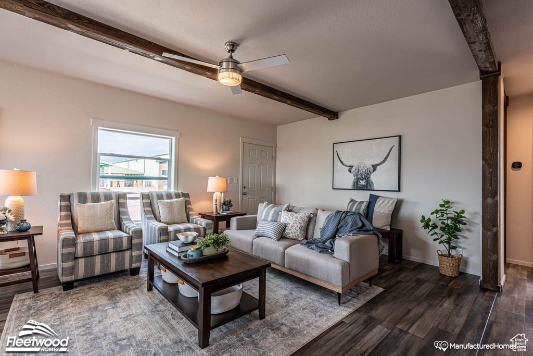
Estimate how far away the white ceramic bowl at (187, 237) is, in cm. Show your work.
Edges: (177, 236), (198, 234)
Real size ~ 21.9 cm
Size in the image = sqrt((198 - 177)**2 + (236 - 234)**2) = 21 px
Focal length ~ 260 px
Depth = focal length * real size / size in the image = 260 * 21.9 / 21 = 271.1 cm
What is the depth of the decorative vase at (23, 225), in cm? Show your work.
Edges: (15, 225), (31, 225)
Real size ~ 16.4 cm
Size in the image = 31 - 15 = 16 px
Depth = focal length * real size / size in the image = 260 * 16.4 / 16 = 266.5 cm
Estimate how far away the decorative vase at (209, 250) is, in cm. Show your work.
Edges: (202, 253), (218, 251)
Real size ~ 14.8 cm
Size in the image = sqrt((218 - 202)**2 + (253 - 251)**2) = 16 px
Depth = focal length * real size / size in the image = 260 * 14.8 / 16 = 240.5 cm
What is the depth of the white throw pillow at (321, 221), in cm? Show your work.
Edges: (327, 210), (313, 237)
Real size ~ 39.1 cm
Size in the image = sqrt((327 - 313)**2 + (237 - 210)**2) = 30 px
Depth = focal length * real size / size in the image = 260 * 39.1 / 30 = 338.9 cm
